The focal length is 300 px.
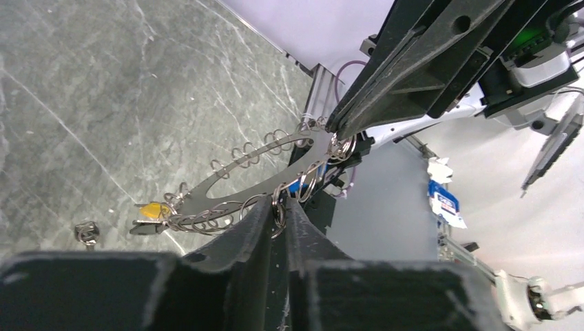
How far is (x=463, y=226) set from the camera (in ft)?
2.978

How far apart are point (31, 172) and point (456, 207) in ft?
3.306

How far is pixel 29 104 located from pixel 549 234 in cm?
169.2

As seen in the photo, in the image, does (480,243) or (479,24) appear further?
(480,243)

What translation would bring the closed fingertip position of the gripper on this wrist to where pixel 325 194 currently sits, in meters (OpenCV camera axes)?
(0.076, 0.037, 0.461)

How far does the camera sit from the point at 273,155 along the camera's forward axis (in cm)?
56.9

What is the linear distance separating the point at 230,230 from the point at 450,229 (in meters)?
0.942

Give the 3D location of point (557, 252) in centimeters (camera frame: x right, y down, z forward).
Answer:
(118.3, 37.6, 130.7)

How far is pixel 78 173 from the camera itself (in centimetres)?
36.9

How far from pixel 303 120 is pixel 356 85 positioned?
504mm

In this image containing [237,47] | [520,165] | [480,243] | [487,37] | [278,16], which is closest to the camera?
[487,37]

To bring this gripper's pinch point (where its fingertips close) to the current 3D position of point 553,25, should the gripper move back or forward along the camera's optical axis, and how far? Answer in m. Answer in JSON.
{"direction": "forward", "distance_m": 0.095}

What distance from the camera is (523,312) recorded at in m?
0.831

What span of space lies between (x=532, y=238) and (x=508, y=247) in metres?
0.135

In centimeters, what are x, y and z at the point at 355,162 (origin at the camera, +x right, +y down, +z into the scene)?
(11.1, -0.9, 51.3)

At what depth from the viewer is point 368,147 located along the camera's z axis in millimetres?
498

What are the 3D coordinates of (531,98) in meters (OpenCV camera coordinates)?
(0.368, -0.105, 0.450)

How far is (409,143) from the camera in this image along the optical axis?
91.5 centimetres

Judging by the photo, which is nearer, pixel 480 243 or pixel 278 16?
pixel 278 16

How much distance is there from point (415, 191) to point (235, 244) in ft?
2.744

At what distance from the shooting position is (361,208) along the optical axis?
0.667 meters

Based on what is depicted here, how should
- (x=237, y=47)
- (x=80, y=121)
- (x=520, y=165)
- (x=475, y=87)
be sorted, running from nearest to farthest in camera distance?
1. (x=80, y=121)
2. (x=475, y=87)
3. (x=237, y=47)
4. (x=520, y=165)

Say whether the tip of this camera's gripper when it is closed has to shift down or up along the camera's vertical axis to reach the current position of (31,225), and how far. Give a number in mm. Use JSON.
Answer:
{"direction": "down", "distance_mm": 47}

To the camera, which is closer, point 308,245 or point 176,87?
point 308,245

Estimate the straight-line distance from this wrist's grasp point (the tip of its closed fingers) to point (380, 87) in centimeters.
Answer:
7.8

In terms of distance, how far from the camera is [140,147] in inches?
16.76

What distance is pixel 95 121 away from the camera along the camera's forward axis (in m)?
0.402
